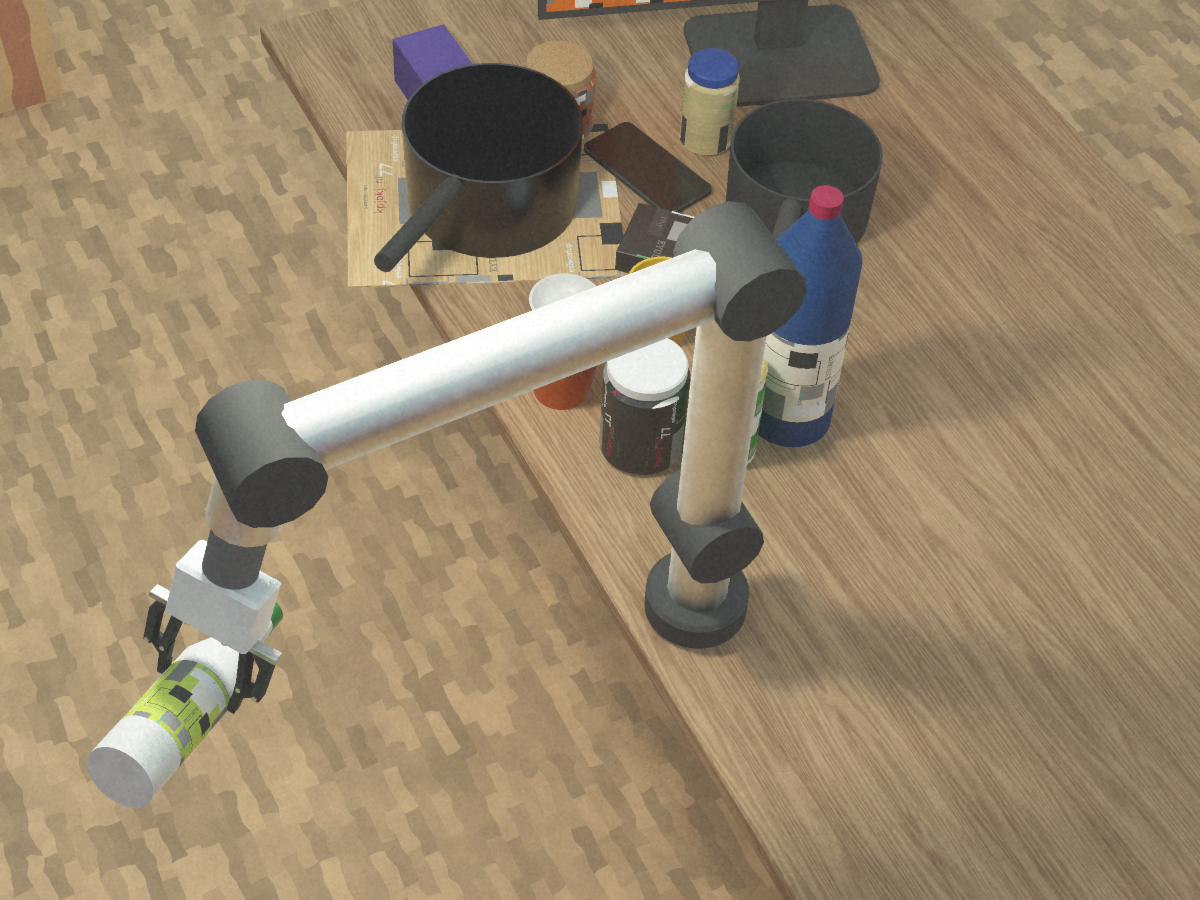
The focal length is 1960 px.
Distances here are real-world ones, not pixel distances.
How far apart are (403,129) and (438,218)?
0.340ft

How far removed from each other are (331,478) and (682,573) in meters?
1.057

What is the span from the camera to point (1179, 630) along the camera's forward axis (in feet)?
6.248

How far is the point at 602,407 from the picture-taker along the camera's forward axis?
196.7 cm

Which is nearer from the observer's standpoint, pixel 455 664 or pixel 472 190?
pixel 472 190

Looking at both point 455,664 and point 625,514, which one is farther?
point 455,664

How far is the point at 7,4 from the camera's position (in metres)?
3.083

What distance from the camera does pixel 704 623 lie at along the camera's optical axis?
184.5cm

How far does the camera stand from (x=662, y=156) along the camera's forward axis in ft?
7.535

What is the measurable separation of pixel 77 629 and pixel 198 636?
160 mm

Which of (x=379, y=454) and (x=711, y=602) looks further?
(x=379, y=454)

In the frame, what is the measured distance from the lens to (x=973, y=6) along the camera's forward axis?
3516mm

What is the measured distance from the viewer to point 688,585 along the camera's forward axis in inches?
71.89

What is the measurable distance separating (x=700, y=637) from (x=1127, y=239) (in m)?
0.773

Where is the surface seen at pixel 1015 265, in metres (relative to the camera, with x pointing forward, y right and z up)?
(2.218, 0.469, 0.208)

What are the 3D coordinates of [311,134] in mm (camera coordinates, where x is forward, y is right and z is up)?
(3228, -474, 518)

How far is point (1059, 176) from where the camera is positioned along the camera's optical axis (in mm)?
2317
